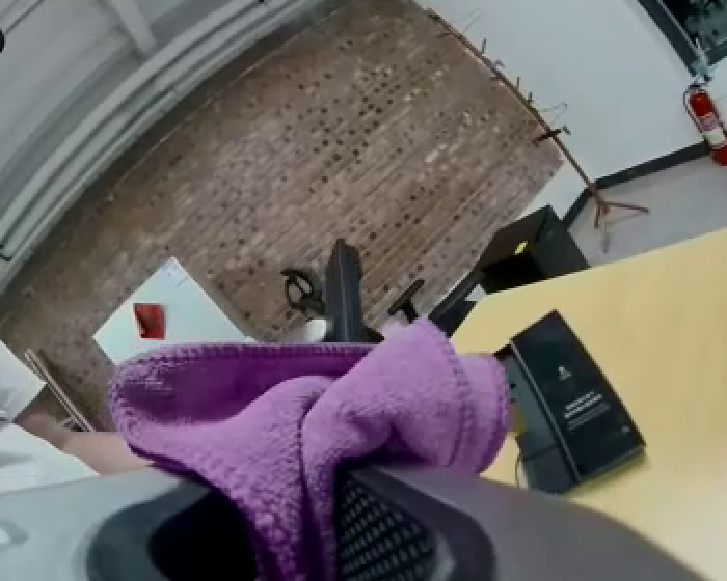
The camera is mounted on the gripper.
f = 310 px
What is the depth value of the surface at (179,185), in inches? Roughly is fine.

About 63 inches.

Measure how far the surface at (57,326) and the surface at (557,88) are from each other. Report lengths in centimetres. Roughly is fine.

Around 362 centimetres, point to point.

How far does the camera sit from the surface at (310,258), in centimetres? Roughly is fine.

Around 178 centimetres.

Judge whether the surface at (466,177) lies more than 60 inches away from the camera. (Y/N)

Y

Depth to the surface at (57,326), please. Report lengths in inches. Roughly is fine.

Roughly 54 inches.

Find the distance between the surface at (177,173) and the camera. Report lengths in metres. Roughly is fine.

Roughly 1.59 metres from the viewpoint.

